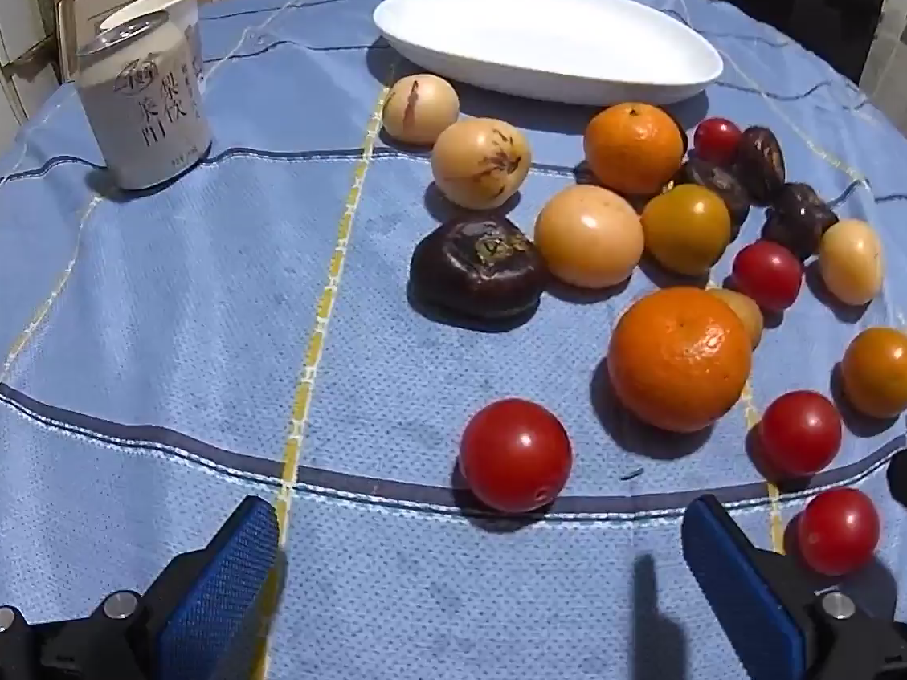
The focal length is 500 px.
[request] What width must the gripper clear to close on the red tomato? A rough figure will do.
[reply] 3 cm
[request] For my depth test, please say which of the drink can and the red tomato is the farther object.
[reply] the drink can
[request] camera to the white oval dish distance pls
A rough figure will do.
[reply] 33 cm
